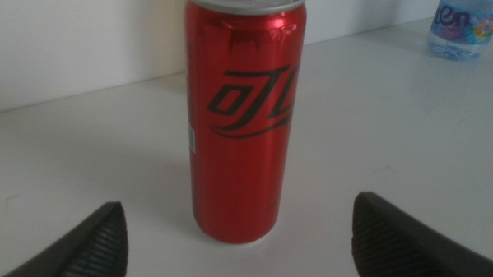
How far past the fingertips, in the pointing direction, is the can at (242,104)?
67 millimeters.

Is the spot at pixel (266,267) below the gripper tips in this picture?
Yes.

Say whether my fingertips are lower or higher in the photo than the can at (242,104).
Lower.

